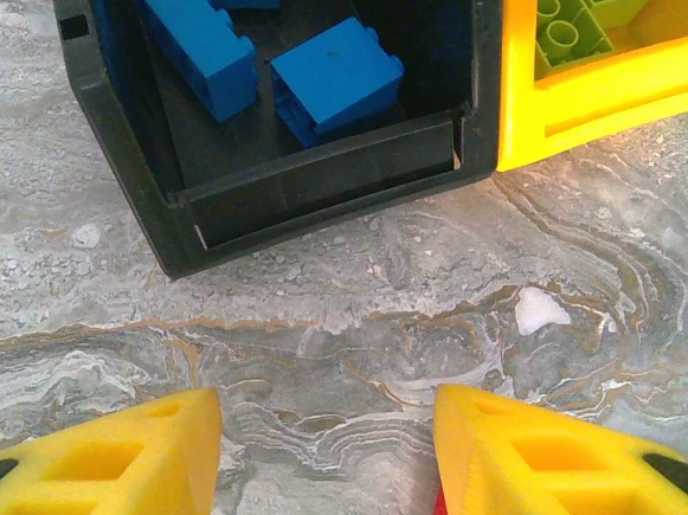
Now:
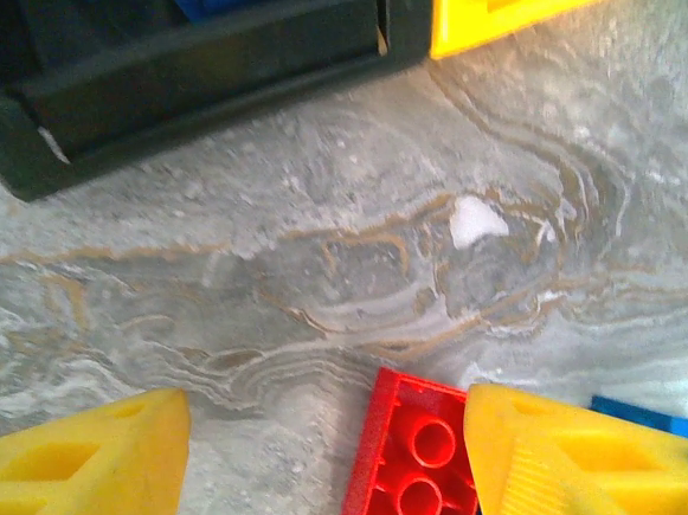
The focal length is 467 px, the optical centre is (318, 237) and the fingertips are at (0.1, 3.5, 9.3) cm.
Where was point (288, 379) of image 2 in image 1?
[367, 445]
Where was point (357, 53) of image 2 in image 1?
[435, 168]
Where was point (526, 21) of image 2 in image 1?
[580, 141]
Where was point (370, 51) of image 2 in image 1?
[446, 166]
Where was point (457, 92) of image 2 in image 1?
[519, 197]
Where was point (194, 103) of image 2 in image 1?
[306, 206]
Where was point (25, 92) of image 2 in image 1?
[189, 198]
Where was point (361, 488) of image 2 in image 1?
out of view
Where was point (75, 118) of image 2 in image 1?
[218, 217]
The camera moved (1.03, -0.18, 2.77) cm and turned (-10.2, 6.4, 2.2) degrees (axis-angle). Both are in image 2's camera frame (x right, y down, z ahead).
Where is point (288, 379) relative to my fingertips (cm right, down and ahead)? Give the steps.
Match in image 1: (367, 445)
Lens distortion: small
Corrected for the turn = (367, 445) rotated by (10.2, -6.4, -2.2) degrees = (319, 350)
Disparity in x = 319 - 288 = 31 px
Pixels from centre = 319 - 318 = 1 px
Depth = (focal length · move right - pixels from centre · move ahead) / disparity = (467 · 1.03 - 1 · 2.77) / 31 = (481.01 - 2.77) / 31 = 478.24 / 31 = 15.4 cm
Right of the camera = (x - centre x) · depth / focal length = (288 - 318) · 15.4 / 467 = -1.0 cm
Down from the camera = (y - centre y) · depth / focal length = (379 - 237) · 15.4 / 467 = 4.7 cm
From the fingertips = (right, down, depth) - fingertips = (-1.0, 4.7, 15.4) - (0.1, 3.5, 9.3) = (-1.1, 1.2, 6.1) cm
If I closed now, would that point be between the fingertips? no
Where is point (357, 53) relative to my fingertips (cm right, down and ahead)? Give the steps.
Match in image 1: (435, 168)
Lens distortion: small
Corrected for the turn = (435, 168) rotated by (10.2, -6.4, -2.2) degrees = (380, 79)
Disparity in y = 79 - 53 = 26 px
Pixels from centre = 79 - 237 = -158 px
Depth = (focal length · move down - pixels from centre · move ahead) / disparity = (467 · (-0.18) - (-158) · 2.77) / 26 = (-84.06 - (-437.66)) / 26 = 353.6 / 26 = 13.6 cm
Right of the camera = (x - centre x) · depth / focal length = (357 - 318) · 13.6 / 467 = 1.1 cm
Down from the camera = (y - centre y) · depth / focal length = (53 - 237) · 13.6 / 467 = -5.4 cm
From the fingertips = (right, down, depth) - fingertips = (1.1, -5.4, 13.6) - (0.1, 3.5, 9.3) = (1.0, -8.9, 4.3) cm
If I closed now, would that point be between the fingertips? no
